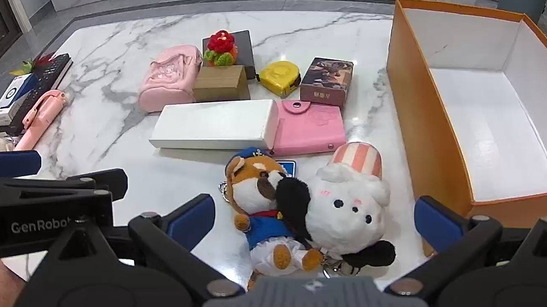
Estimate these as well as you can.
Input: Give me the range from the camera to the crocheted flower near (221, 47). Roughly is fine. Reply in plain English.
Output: Maybe 370mm.
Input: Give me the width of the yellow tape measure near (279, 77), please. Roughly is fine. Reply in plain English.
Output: Looks like 53mm.
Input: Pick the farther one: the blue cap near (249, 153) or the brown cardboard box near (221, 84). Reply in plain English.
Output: Probably the brown cardboard box.
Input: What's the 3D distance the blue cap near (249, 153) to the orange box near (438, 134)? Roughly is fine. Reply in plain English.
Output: My estimate is 177mm.
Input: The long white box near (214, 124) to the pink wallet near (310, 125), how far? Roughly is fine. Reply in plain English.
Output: About 109mm.
